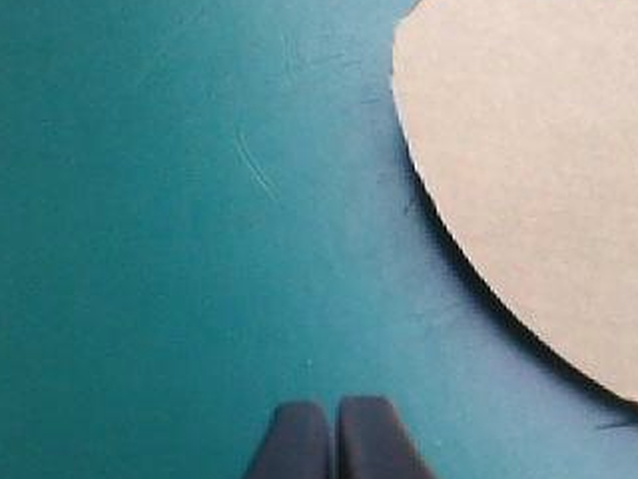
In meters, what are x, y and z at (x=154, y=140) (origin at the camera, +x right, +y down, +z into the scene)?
(-0.038, -0.023, 0.227)

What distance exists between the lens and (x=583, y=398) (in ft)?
0.65

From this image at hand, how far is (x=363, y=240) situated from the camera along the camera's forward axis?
0.21m

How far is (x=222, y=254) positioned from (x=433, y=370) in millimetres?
52

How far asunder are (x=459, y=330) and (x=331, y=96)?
61 millimetres

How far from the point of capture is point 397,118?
0.723 ft

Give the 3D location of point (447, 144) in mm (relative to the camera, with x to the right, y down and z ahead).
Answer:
(28, -21, 212)

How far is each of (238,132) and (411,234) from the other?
47 millimetres

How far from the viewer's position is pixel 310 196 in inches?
8.58

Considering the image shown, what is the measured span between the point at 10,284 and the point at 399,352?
88 mm

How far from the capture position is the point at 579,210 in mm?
204

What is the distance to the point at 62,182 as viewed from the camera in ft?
0.75

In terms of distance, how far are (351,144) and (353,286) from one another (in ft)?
0.11

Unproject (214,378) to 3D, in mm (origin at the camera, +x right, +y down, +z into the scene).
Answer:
(-22, 29, 210)

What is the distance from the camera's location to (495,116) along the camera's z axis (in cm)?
21.3

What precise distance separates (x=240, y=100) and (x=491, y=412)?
3.52 inches

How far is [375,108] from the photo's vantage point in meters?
0.22

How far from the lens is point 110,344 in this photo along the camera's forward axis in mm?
215
